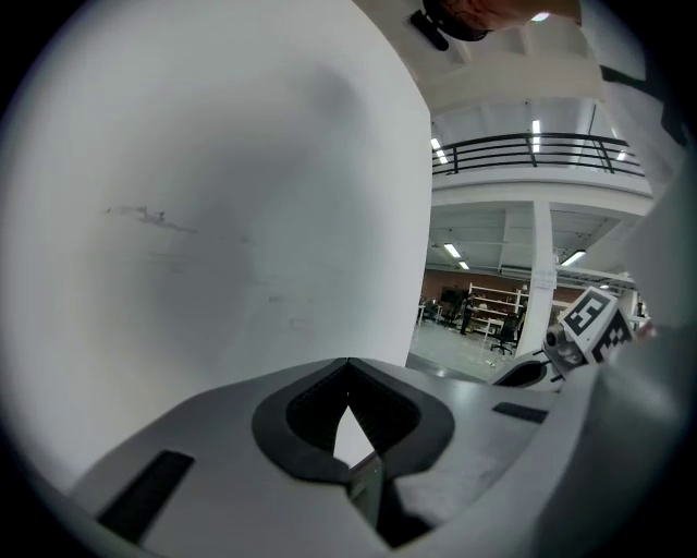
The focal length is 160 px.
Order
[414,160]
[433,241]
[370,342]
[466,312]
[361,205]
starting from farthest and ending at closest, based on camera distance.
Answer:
[466,312] → [433,241] → [414,160] → [370,342] → [361,205]

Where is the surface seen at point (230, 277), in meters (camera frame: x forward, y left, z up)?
(0.196, 0.159, 0.003)

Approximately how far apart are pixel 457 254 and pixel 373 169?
14.467 ft

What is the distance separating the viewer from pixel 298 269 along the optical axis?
26.7 centimetres

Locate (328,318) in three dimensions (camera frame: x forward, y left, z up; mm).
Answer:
(324, 39, -80)

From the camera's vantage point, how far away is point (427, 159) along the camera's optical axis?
592 mm

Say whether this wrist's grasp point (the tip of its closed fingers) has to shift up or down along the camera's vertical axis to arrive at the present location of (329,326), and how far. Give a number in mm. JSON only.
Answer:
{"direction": "down", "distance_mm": 43}

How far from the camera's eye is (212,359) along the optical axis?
18.2 centimetres

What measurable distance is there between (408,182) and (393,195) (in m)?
0.127

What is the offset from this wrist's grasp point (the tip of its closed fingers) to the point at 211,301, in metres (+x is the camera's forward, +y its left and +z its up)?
(0.071, 0.187, 0.024)

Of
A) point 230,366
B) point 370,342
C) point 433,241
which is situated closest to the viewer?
point 230,366

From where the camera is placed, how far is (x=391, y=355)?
0.531m

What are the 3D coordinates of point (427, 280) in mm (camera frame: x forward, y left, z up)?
(6170, -3180, -56)

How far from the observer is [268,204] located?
21.8 cm

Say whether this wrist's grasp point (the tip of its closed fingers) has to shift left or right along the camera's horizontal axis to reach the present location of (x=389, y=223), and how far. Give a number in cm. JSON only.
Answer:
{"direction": "right", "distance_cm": 10.5}

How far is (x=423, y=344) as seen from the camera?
3.173m

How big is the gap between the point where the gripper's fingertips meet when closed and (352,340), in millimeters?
289

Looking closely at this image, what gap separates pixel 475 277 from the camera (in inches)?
200.63

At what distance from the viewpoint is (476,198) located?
69.39 inches

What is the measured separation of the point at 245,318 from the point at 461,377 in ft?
7.323

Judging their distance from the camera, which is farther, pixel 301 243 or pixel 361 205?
pixel 361 205

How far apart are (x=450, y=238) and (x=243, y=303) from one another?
4.638 meters

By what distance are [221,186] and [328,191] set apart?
180 mm

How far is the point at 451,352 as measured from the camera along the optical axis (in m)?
2.942

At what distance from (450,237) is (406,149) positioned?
410.2cm

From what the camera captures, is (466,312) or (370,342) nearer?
(370,342)

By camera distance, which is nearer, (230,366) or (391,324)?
(230,366)
